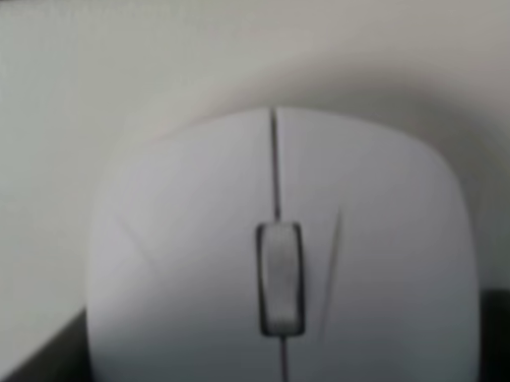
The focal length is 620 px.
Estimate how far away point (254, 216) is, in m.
0.087
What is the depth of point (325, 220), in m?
0.087
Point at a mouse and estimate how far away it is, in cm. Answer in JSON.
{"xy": [280, 256], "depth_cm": 8.7}
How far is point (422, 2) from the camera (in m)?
0.097
